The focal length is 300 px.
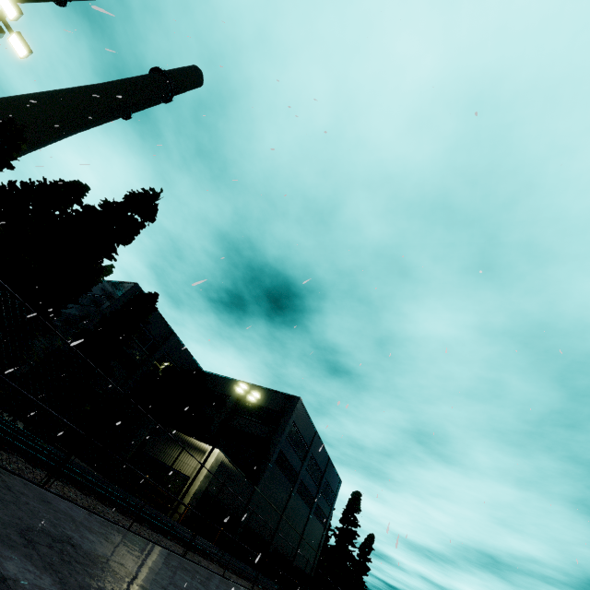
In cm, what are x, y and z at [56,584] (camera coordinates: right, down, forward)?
(-189, 229, 234)

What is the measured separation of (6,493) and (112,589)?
2017mm

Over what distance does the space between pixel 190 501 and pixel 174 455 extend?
428 cm

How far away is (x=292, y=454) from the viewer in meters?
34.0

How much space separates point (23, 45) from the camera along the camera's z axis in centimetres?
1135

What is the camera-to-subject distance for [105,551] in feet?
13.1

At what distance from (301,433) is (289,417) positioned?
467cm

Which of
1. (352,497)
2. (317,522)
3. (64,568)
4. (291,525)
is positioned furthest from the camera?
(352,497)

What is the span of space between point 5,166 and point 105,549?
34576 millimetres

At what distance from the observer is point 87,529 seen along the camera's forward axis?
449 cm

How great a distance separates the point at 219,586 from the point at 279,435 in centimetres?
2532

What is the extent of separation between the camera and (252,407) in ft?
117

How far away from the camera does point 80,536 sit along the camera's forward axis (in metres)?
3.93

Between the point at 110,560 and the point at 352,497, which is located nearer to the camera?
the point at 110,560

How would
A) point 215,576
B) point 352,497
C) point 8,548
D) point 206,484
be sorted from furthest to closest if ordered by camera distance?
point 352,497 > point 206,484 > point 215,576 > point 8,548

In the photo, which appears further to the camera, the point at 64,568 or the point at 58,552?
the point at 58,552

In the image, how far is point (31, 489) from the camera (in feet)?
15.3

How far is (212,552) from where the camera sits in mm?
14109

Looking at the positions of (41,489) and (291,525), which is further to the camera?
(291,525)

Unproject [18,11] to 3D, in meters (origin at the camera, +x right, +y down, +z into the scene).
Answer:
(-9.87, -10.13, 10.55)

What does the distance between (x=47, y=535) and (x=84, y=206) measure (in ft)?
58.1

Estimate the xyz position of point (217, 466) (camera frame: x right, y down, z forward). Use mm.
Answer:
(-6115, 13496, 23156)

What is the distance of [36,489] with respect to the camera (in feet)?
16.2
